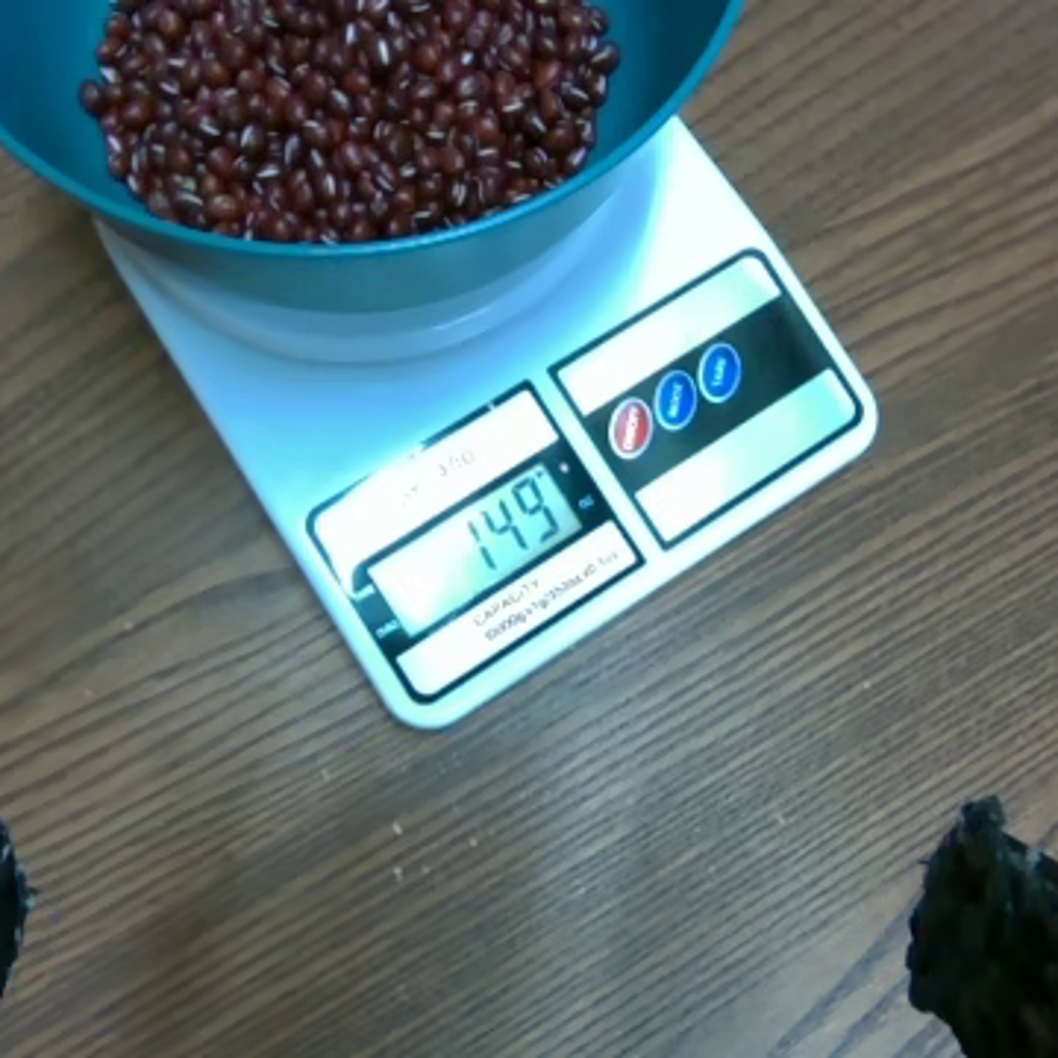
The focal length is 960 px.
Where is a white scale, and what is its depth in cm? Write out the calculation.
Pixel: (521, 442)
Edges: (257, 491), (735, 197)
Apparent span = √((735 − 257)² + (491 − 197)²) = 561 px
True span ≈ 15.0 cm
Distance from the camera = focal length × true span / apparent span = 960 × 15.0 / 561 = 25.7 cm
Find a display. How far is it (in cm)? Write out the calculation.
Pixel: (515, 524)
Edges: (389, 601), (561, 494)
Apparent span = √((561 − 389)² + (601 − 494)²) = 203 px
True span ≈ 5.1 cm
Distance from the camera = focal length × true span / apparent span = 960 × 5.1 / 203 = 24.1 cm
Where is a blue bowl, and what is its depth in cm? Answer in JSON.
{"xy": [10, 45], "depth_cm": 20.1}
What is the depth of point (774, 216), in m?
0.282
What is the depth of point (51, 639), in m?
0.248
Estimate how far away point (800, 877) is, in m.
0.242
